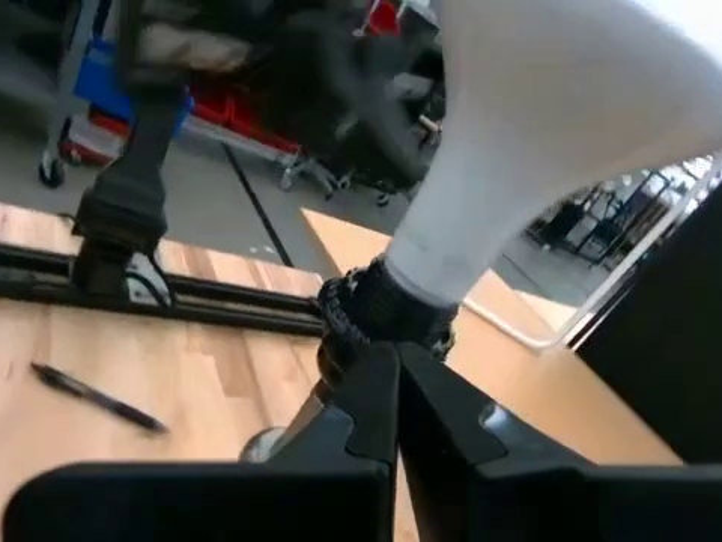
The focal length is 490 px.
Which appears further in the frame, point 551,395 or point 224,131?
point 224,131

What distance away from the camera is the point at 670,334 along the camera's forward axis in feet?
3.879

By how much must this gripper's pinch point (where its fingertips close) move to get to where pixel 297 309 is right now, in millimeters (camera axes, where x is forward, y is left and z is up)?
(641, 108, -41)

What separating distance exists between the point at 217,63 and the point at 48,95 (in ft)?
7.735

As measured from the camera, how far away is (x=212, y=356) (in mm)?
590

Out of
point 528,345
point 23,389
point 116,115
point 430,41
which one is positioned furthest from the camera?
point 116,115

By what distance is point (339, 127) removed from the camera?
0.216 m

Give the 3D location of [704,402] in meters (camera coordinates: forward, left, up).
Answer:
(1.075, -0.761, -0.292)

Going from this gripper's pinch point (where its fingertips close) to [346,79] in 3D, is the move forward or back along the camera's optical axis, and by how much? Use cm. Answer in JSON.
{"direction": "forward", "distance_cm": 11.2}

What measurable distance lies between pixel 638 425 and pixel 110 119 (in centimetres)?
262.0

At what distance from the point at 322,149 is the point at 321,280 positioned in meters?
0.674

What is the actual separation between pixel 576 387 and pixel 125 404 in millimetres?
969

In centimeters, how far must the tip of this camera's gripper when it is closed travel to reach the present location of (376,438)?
4.8

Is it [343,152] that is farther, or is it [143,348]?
[143,348]

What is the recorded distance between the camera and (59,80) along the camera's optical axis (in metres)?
2.111

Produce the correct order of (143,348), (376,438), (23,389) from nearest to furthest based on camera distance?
(376,438) < (23,389) < (143,348)

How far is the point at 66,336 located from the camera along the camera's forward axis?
49.8cm

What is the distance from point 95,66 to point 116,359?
2.288 metres

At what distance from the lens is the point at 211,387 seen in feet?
1.800

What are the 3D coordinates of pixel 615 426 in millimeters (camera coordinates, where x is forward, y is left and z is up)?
(1033, -543, -332)

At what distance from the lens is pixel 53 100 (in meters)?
2.054

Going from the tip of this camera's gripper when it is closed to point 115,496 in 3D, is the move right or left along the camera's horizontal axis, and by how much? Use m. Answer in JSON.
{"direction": "left", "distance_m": 0.025}

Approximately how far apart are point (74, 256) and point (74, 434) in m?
0.233

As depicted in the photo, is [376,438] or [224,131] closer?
[376,438]

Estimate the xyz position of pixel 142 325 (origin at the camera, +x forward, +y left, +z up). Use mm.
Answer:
(570, 263, -66)

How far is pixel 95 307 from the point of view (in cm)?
54.6

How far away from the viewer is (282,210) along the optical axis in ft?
10.580
